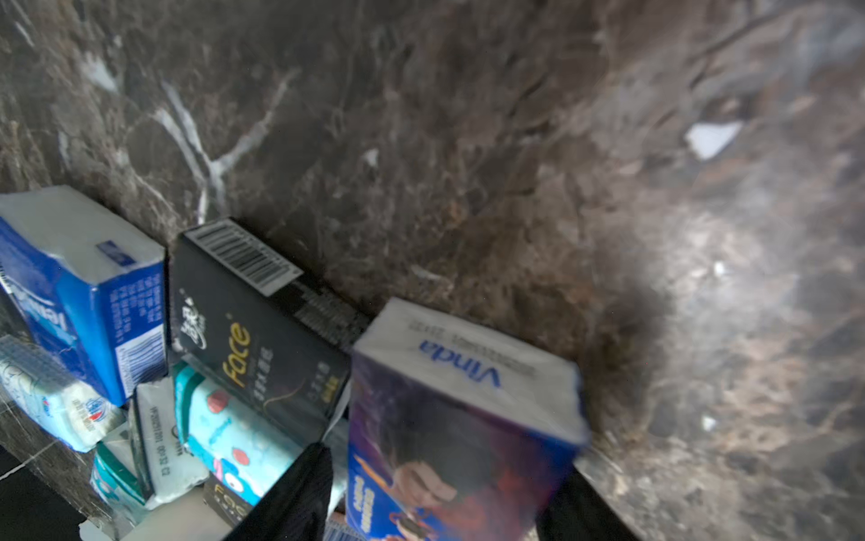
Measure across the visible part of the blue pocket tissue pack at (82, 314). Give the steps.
Actual span ≈ 7.6 cm
Edges: (81, 194), (83, 380)
Span in the image = √((83 − 81)² + (380 − 194)²) = 186 px
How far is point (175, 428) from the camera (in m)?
0.14
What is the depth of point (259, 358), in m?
0.09
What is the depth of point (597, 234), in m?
0.07
